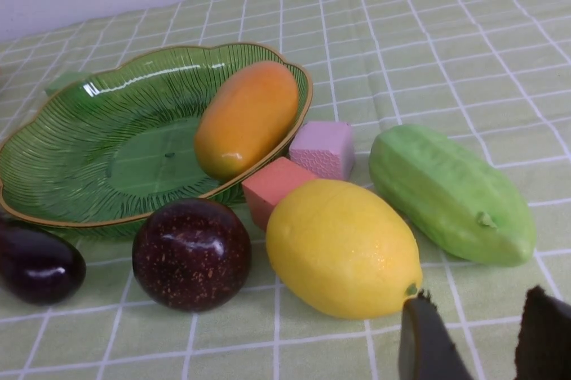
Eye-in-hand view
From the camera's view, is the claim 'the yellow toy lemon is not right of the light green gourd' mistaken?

no

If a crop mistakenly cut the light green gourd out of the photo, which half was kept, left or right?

left

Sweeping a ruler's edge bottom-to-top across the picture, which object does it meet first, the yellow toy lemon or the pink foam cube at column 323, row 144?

the yellow toy lemon

